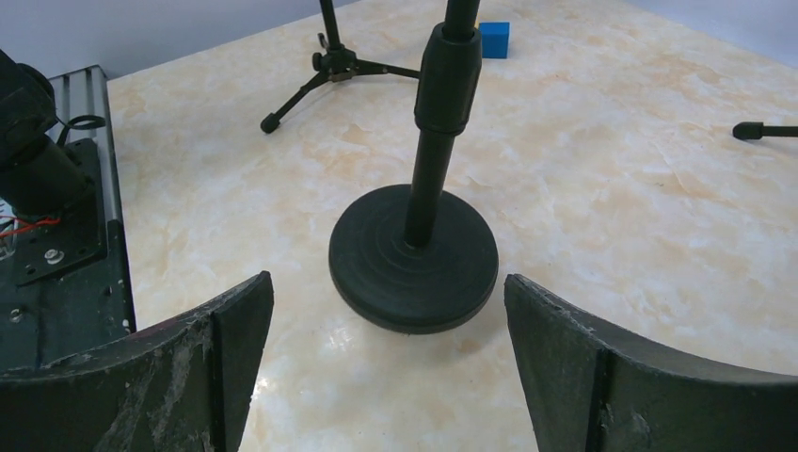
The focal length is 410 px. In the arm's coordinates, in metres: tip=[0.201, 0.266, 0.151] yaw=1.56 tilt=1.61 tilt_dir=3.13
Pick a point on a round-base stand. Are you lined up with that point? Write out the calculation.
Round-base stand: at (417, 289)
Spot straight below the gripper: (408, 414)
Gap right in the image: about 0.008 m
Gap up in the image: about 0.051 m
Image right, in the arm's axes = (cos(yaw), sin(yaw)) = (cos(1.56), sin(1.56)) = (0.011, 1.000)
Image up, in the arm's axes = (-sin(yaw), cos(yaw)) = (-1.000, 0.011)
Move = gap right * image right + gap up * image up = 0.008 * (0.011, 1.000) + 0.051 * (-1.000, 0.011) = (-0.051, 0.009) m
Target = tip + move = (0.201, 0.266) + (-0.051, 0.009) = (0.150, 0.275) m
Length of the move = sqrt((-0.051)^2 + 0.009^2) = 0.052 m
Lined up (within 0.02 m)? 0.052 >= 0.02, so no
